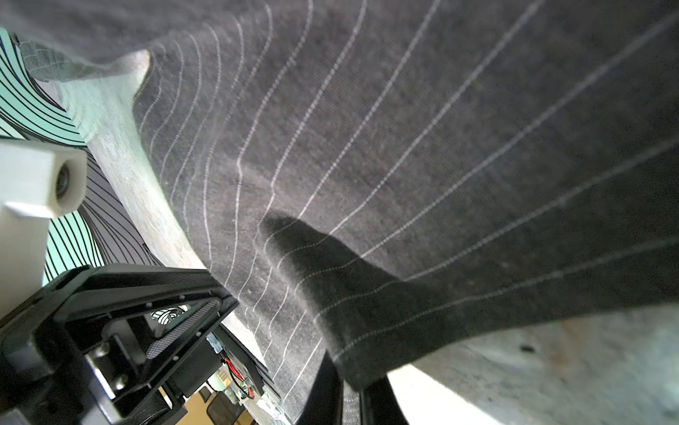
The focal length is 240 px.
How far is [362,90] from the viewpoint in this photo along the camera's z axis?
0.055 m

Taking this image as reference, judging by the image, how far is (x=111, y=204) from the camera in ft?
1.489

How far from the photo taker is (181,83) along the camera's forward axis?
0.313 feet

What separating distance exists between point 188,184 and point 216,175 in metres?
0.045

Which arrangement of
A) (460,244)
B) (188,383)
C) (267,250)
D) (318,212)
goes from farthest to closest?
1. (188,383)
2. (267,250)
3. (318,212)
4. (460,244)

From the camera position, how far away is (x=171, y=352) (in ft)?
0.503

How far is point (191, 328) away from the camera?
16.2 centimetres

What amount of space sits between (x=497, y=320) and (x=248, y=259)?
0.394ft

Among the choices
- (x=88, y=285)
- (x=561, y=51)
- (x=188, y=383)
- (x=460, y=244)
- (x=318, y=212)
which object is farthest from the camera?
(x=188, y=383)

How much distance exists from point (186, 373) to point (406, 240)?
0.370m

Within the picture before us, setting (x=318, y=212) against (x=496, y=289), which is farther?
(x=318, y=212)

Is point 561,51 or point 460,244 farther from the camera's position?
point 460,244

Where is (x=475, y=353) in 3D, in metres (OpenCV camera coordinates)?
(0.043, 0.041, 0.075)

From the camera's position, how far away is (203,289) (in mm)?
161

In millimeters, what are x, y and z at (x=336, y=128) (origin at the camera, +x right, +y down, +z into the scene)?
(-1, -21, 63)

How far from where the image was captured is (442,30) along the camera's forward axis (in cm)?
4.4

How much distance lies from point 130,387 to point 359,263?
0.151 metres

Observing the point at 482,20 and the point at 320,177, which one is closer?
the point at 482,20

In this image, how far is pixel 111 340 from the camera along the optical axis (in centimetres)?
13.5

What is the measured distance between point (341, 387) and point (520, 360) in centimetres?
5.2

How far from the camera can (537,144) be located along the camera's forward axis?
0.142 ft

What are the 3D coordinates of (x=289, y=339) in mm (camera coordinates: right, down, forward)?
(-30, 72, 149)

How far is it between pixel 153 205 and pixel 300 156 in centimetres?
28.0
